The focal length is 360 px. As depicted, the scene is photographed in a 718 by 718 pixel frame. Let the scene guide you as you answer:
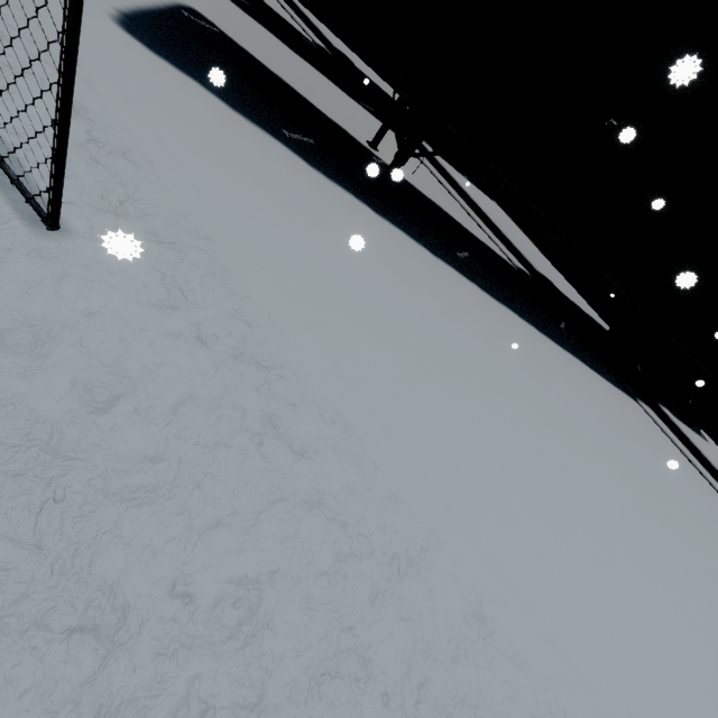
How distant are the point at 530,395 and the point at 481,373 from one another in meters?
1.05

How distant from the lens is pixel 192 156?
3.36 m

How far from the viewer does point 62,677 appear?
1.11 m

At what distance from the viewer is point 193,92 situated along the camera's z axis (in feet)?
13.4

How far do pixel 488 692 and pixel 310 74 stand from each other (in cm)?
1018

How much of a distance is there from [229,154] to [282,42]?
656cm

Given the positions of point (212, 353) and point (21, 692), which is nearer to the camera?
point (21, 692)

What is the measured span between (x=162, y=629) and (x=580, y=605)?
329cm

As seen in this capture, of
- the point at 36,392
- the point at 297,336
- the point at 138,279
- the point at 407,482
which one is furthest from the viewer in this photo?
the point at 297,336

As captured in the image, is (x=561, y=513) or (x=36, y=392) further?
(x=561, y=513)

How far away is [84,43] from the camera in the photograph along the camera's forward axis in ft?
11.0

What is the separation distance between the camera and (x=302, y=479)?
1.99 meters

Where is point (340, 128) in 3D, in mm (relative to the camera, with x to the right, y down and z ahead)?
(-355, -4428, 6895)

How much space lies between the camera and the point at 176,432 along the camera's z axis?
5.64 feet

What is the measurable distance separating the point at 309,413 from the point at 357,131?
7.30m

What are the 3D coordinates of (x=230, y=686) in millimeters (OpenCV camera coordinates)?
(-474, 1206, 1324)

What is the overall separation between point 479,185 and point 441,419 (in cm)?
1065

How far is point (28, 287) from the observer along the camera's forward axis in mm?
1701

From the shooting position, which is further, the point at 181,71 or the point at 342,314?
the point at 181,71

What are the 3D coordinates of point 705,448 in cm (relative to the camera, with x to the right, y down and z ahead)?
(900, 232, 934)

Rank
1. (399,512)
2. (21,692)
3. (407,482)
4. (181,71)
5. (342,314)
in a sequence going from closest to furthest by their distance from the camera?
1. (21,692)
2. (399,512)
3. (407,482)
4. (342,314)
5. (181,71)

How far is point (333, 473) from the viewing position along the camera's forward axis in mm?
2143

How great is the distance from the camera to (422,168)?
9.34 m
